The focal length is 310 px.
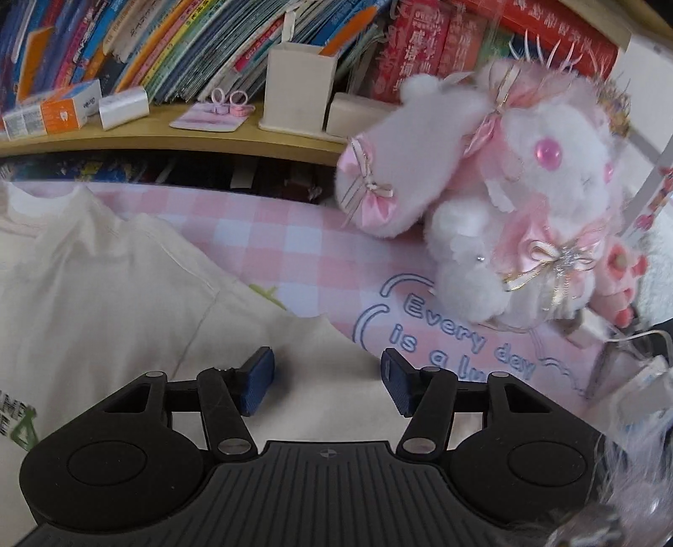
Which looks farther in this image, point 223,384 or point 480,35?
point 480,35

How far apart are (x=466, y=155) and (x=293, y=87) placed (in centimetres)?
14.4

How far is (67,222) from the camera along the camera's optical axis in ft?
0.602

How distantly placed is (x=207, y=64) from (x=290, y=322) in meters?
0.255

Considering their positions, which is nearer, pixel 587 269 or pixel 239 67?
pixel 587 269

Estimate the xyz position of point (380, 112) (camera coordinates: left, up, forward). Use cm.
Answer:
(-4.5, 13.8, 22.9)

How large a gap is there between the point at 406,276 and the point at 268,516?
19.7cm

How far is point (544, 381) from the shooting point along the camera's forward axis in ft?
0.605

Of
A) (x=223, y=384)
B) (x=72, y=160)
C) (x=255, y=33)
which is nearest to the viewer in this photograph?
(x=223, y=384)

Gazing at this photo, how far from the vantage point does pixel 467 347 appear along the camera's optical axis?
0.193 metres

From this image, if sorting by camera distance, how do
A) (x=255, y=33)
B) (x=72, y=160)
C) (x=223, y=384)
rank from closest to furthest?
(x=223, y=384)
(x=255, y=33)
(x=72, y=160)

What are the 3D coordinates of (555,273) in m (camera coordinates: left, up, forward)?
(-0.153, 0.005, 0.169)

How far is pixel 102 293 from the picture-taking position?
158 millimetres

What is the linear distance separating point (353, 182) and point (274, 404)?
158 millimetres

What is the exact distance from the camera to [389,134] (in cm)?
19.2

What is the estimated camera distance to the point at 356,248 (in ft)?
0.752

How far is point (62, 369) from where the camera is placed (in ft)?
0.421

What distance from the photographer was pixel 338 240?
0.231m

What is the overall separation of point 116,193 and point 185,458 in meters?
0.262

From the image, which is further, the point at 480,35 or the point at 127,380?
the point at 480,35

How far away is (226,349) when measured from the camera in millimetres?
156

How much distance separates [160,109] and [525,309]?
0.364 metres

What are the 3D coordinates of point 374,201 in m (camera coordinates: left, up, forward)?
(-0.033, 0.054, 0.206)
